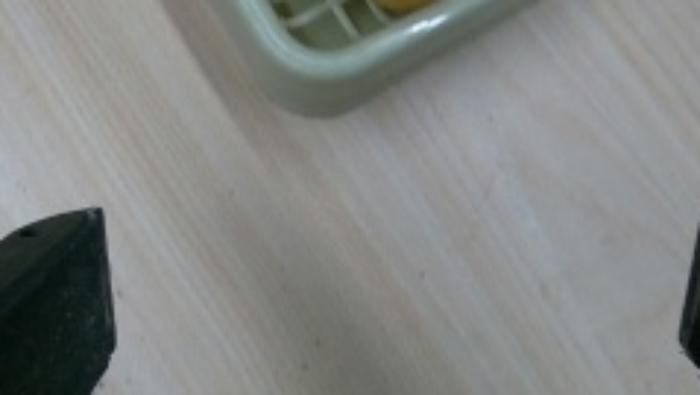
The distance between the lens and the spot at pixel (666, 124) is 20.4 centimeters.
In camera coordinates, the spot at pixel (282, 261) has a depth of 18.5 centimeters.
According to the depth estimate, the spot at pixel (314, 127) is 19.1 centimeters from the camera.
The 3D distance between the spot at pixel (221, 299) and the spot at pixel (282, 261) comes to 2.1 centimeters.
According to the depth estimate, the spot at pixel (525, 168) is 19.7 centimeters from the camera.
